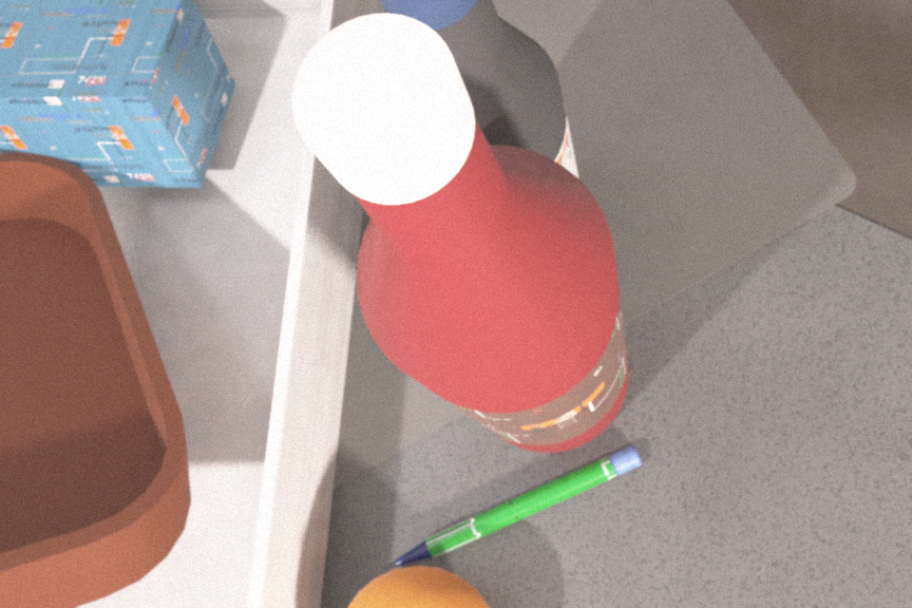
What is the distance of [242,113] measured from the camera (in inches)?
20.36

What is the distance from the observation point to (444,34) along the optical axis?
27.1cm

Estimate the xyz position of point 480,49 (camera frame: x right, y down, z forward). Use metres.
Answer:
(0.007, -0.076, 0.286)

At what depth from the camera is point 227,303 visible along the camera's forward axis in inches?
19.39

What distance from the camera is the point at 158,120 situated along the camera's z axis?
1.457 feet

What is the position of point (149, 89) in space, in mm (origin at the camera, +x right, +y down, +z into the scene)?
(-139, -97, 434)

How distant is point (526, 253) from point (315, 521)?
250 mm

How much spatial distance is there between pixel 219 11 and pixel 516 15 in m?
0.163

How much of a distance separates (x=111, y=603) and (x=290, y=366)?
6.61 inches

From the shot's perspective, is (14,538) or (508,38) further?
(14,538)

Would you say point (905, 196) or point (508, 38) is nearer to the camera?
point (508, 38)

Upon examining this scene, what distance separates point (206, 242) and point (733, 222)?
0.267 metres

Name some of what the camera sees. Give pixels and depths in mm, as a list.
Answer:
- pen (522,506): 435 mm

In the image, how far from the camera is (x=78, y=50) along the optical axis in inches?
17.87

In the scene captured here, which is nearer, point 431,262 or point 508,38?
point 431,262

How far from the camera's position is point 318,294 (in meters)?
0.433

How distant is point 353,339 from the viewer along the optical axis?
47.8 cm

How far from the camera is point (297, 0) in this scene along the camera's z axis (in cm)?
50.8
